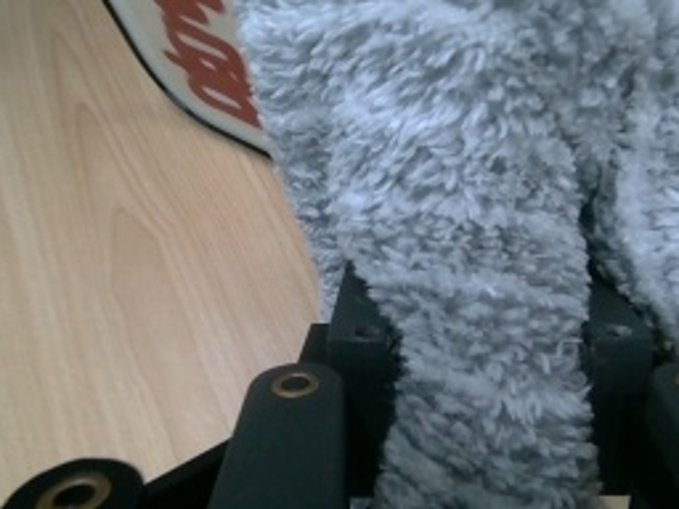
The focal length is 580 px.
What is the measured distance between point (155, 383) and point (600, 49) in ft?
0.562

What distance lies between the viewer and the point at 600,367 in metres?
0.071

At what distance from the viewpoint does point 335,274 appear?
3.75 inches

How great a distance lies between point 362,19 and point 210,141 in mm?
151

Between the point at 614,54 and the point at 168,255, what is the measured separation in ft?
0.565

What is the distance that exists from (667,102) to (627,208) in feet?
0.049

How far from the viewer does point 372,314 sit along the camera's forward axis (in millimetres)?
81

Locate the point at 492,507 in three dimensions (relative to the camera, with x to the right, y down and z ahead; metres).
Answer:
(0.019, 0.032, 0.071)

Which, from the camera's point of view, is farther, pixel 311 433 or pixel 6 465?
pixel 6 465

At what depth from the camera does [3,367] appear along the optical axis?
0.746ft

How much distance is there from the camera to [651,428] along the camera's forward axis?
0.065 m

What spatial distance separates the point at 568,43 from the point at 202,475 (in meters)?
0.069

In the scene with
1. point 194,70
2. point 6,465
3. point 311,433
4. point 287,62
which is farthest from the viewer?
point 6,465

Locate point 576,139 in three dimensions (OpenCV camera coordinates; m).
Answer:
(0.032, -0.016, 0.075)

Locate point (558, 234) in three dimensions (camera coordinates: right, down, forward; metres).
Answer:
(0.029, -0.003, 0.074)

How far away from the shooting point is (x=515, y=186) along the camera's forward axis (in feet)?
0.239

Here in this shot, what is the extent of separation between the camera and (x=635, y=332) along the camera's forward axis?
7.1 cm

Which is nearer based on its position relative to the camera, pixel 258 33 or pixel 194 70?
pixel 258 33

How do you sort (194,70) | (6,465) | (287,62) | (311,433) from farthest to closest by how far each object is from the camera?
(6,465), (194,70), (287,62), (311,433)

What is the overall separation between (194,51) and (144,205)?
0.226 ft

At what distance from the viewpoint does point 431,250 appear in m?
0.076

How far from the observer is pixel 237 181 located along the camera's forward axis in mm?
209

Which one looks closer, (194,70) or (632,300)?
(632,300)
